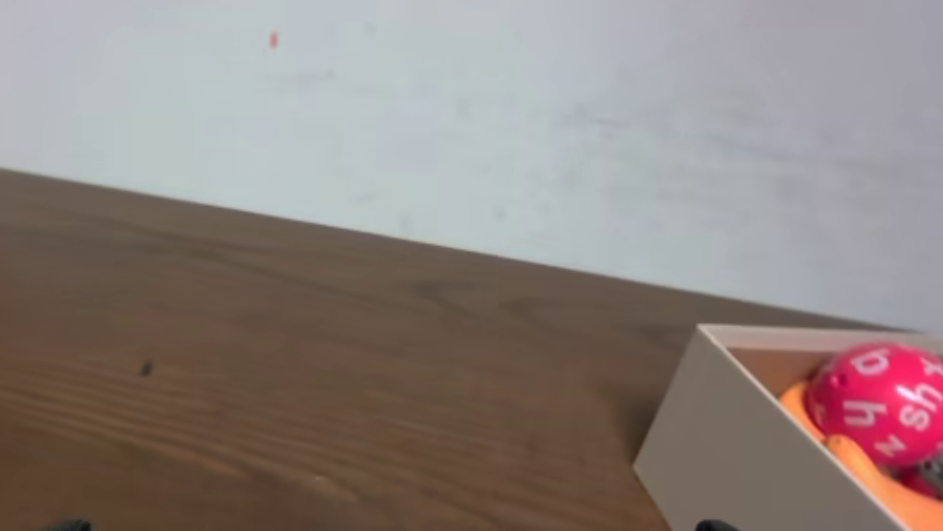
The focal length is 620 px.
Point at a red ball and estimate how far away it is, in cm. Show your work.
Pixel: (885, 400)
Edges: (862, 448), (919, 351)
Size in pixels = √((919 − 862)² + (448 − 351)²) = 113 px
True size ≈ 5.5 cm
Depth = focal length × true size / size in pixels = 620 × 5.5 / 113 = 30.2 cm
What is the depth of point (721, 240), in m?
0.57
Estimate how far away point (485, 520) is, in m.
0.33
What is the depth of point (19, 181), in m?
0.64
